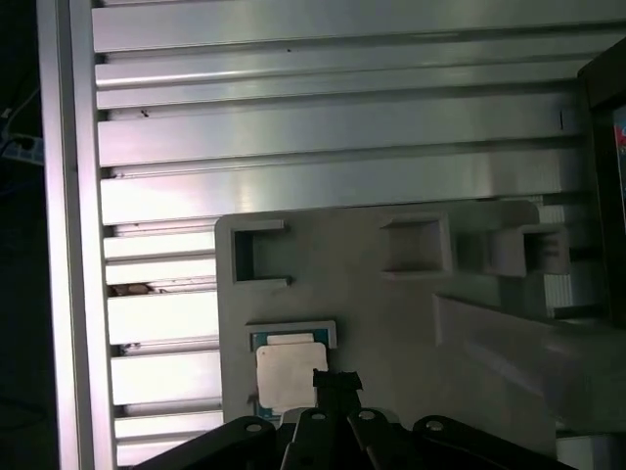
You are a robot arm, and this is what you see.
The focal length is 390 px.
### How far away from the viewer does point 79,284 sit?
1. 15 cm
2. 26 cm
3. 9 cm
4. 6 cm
2.

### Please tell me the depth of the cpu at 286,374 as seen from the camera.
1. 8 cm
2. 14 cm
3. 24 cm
3.

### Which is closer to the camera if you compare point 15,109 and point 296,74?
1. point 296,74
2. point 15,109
1.

